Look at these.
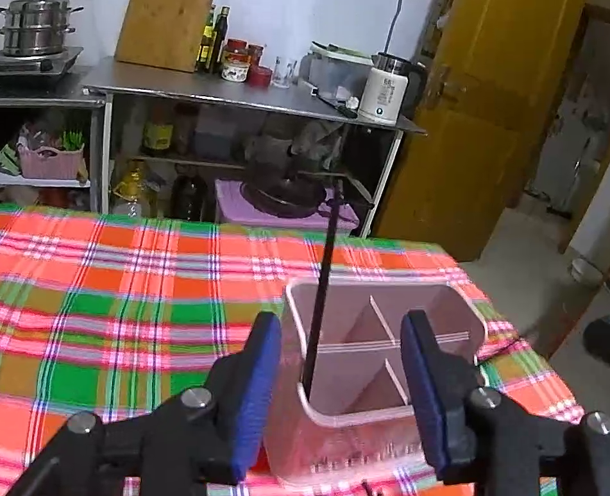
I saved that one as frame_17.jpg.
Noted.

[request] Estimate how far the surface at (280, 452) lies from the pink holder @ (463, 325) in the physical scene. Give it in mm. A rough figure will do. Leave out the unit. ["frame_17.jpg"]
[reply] 173
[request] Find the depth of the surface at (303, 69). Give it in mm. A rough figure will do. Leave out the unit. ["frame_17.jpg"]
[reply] 1527
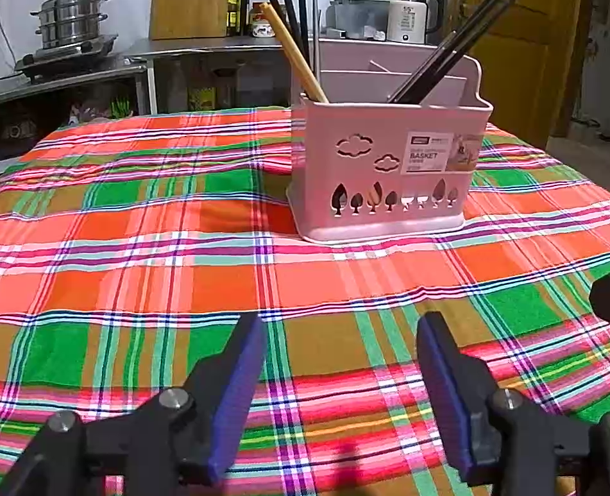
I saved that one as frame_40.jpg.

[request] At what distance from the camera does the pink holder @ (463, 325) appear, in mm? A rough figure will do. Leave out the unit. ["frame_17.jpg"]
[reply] 294
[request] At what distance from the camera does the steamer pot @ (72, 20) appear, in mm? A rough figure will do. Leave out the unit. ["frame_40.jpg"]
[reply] 1000
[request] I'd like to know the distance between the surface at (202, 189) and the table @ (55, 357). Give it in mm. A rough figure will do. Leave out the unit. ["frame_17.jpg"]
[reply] 1350
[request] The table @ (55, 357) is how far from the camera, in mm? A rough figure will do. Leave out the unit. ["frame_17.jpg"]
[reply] 296
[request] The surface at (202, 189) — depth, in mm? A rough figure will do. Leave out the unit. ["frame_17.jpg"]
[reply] 1588
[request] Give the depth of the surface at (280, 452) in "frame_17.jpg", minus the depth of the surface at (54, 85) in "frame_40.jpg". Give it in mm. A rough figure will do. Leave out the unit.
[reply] -703
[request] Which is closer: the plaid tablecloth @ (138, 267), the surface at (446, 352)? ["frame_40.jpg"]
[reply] surface at (446, 352)
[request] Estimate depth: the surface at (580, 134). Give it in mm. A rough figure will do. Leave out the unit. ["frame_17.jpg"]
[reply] 3120
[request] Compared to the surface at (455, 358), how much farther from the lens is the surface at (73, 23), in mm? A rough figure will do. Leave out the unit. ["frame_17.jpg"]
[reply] 1035
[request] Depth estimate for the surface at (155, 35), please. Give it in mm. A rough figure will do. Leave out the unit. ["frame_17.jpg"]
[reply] 1233
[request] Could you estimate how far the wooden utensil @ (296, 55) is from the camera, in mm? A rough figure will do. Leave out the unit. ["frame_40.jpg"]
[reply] 219
